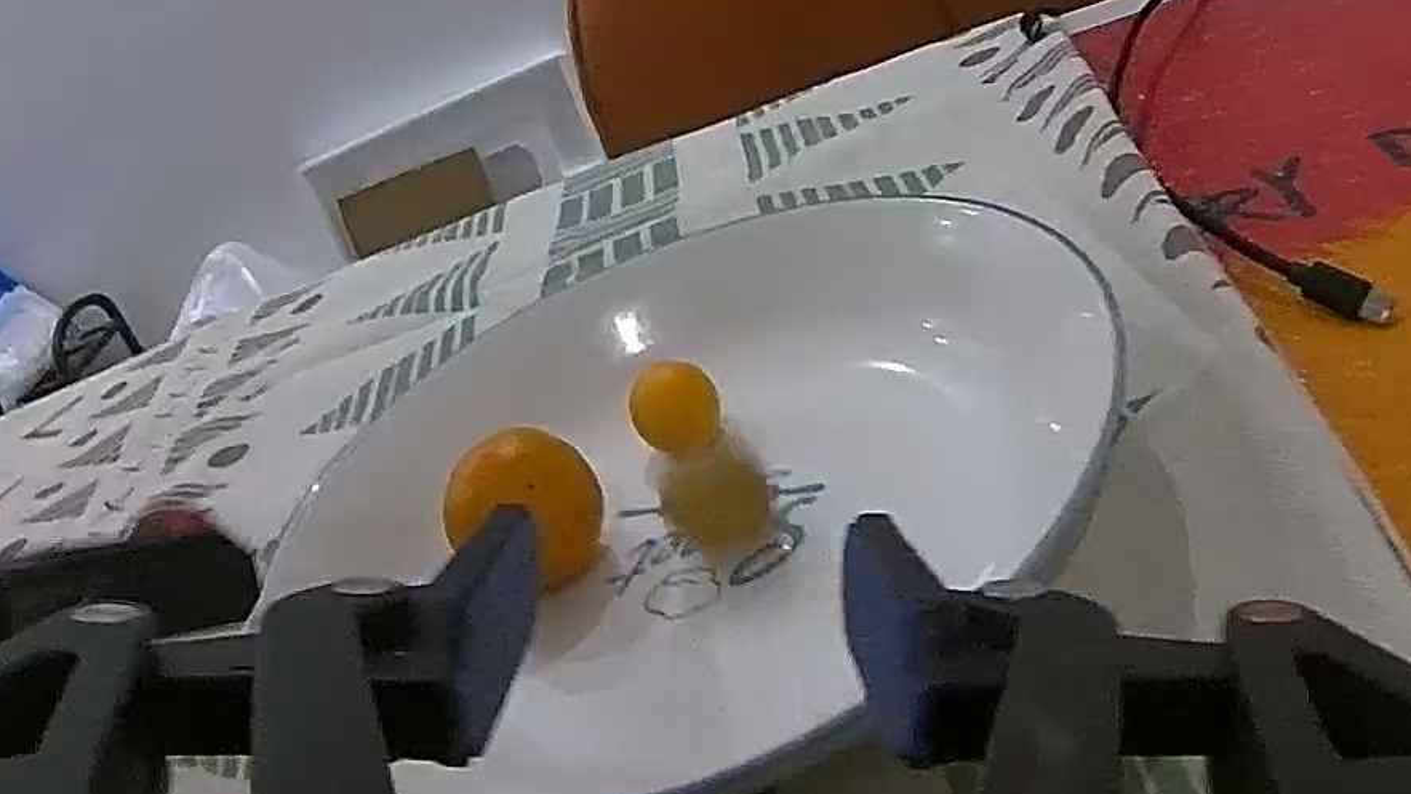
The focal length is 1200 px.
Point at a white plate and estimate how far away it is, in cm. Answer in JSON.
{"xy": [922, 365], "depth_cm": 28.8}
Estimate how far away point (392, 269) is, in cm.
55.4
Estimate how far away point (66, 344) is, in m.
1.836
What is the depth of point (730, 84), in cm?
73.0
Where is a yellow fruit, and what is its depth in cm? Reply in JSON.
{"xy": [522, 466], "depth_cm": 27.2}
